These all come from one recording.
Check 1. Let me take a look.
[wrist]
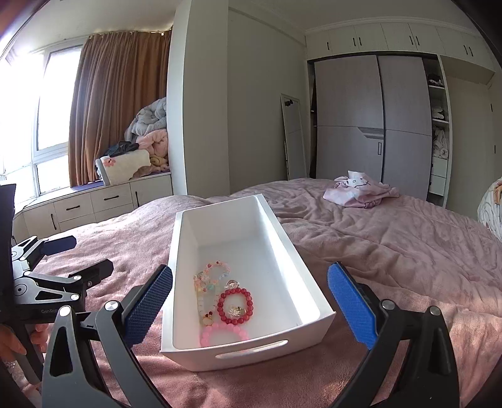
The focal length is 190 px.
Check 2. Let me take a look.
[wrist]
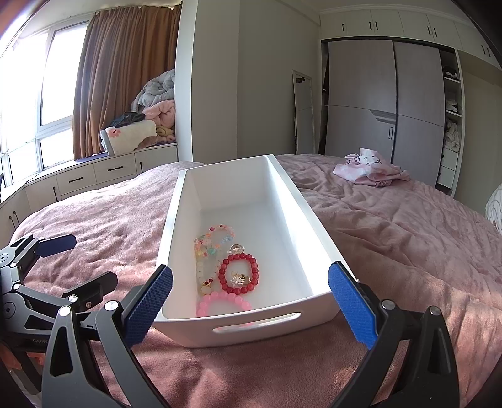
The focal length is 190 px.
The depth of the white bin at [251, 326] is 0.16 metres.
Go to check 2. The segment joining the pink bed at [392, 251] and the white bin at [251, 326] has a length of 0.29 metres.
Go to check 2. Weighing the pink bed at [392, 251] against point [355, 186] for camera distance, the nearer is the pink bed at [392, 251].
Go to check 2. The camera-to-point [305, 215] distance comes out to 0.22 metres.
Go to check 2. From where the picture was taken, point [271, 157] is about 0.36 metres away.
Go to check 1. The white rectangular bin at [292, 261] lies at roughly 0.24 metres from the camera.
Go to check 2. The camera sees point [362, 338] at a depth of 0.06 metres.
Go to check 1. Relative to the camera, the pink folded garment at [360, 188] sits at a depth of 0.72 metres.
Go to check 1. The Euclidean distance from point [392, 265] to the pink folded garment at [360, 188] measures 0.47 metres.
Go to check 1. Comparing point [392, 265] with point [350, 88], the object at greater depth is point [350, 88].
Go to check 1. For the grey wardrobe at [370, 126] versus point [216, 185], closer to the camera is point [216, 185].
